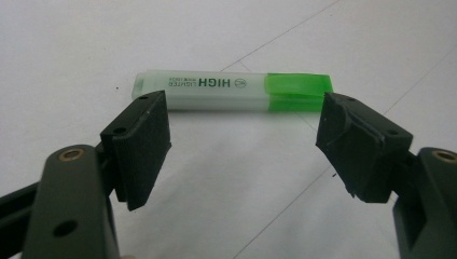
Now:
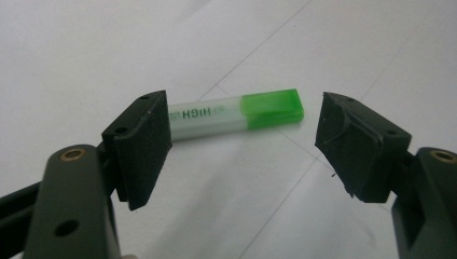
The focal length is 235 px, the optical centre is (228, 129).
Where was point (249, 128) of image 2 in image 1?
[270, 109]
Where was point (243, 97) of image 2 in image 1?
[268, 74]
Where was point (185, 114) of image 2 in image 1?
[202, 82]
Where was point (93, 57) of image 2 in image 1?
[110, 14]
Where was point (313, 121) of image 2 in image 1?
hidden
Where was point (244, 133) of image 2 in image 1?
[264, 113]
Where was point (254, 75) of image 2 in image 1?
[282, 56]
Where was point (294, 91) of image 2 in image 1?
[326, 77]
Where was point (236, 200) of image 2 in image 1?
[245, 185]
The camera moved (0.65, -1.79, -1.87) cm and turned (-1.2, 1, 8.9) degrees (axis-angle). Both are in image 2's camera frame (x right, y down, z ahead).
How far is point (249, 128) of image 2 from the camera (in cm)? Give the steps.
Match in image 1: (270, 109)
Lens distortion: small
Without the rotation = (270, 109) rotated by (1.2, -1, -8.9) degrees = (262, 98)
Disparity in y = 98 - 128 = -30 px
Pixels from centre = 98 - 129 = -31 px
Depth = (focal length * move down - pixels from centre * move ahead) / disparity = (235 * (-1.79) - (-31) * (-1.87)) / (-30) = (-420.65 - 57.97) / (-30) = -478.62 / (-30) = 16.0 cm
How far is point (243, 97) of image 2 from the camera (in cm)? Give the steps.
Match in image 1: (268, 74)
Lens distortion: small
Without the rotation = (268, 74) rotated by (1.2, -1, -8.9) degrees = (255, 64)
Disparity in y = 64 - 97 = -33 px
Pixels from centre = 64 - 129 = -65 px
Depth = (focal length * move down - pixels from centre * move ahead) / disparity = (235 * (-1.79) - (-65) * (-1.87)) / (-33) = (-420.65 - 121.55) / (-33) = -542.2 / (-33) = 16.4 cm
